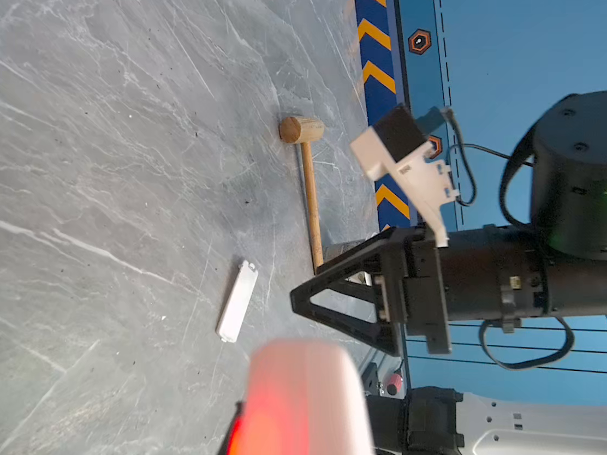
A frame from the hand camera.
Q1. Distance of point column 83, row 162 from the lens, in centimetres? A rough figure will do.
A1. 20

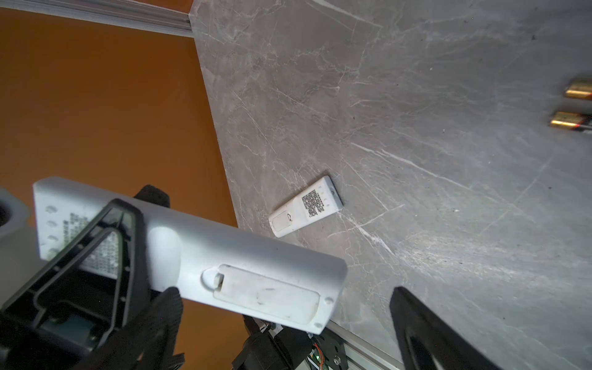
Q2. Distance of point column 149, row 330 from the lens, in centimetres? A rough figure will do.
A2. 7

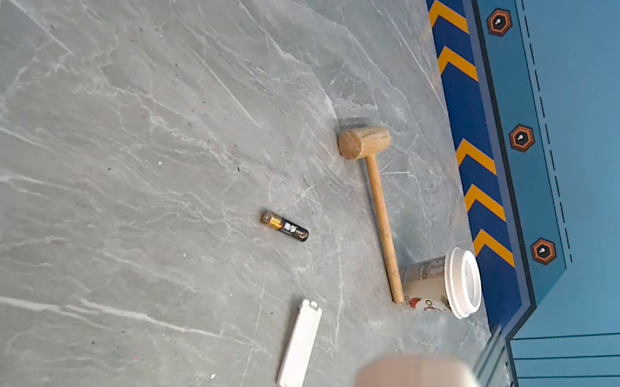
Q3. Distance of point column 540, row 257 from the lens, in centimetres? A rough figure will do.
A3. 73

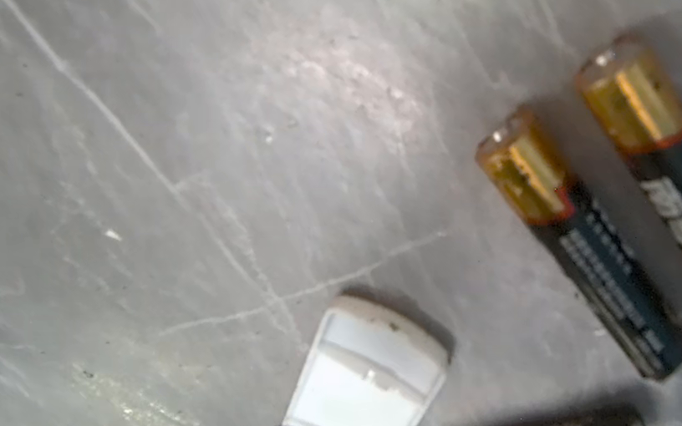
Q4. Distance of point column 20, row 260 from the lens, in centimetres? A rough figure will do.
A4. 15

